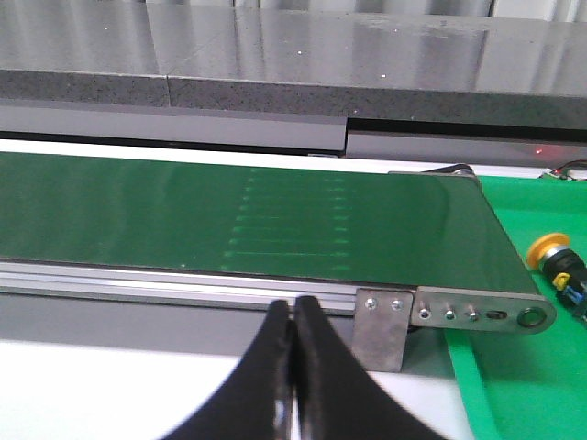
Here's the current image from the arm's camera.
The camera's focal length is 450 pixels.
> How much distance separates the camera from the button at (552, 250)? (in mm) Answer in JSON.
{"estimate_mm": 369}
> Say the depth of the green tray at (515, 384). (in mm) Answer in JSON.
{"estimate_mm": 290}
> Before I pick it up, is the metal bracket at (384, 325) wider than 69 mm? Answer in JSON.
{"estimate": false}
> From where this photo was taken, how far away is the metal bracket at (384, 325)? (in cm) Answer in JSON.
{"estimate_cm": 28}
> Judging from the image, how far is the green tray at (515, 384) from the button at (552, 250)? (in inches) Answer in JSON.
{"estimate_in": 5}
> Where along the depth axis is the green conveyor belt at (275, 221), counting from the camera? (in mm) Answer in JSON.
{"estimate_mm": 326}
